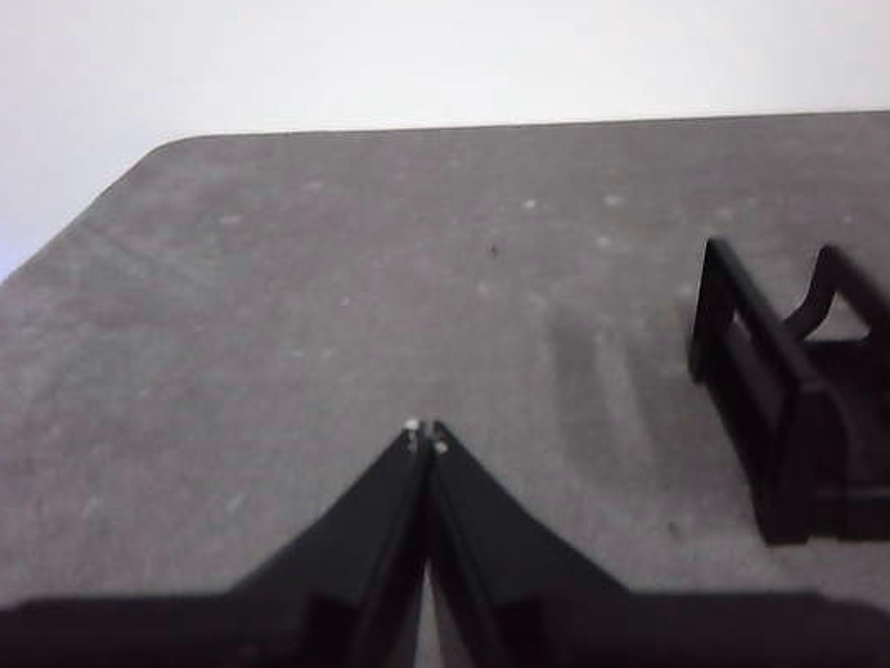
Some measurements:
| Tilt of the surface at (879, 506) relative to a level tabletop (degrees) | 77° |
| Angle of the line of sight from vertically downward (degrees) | 56° |
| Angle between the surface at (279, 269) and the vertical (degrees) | 90° |
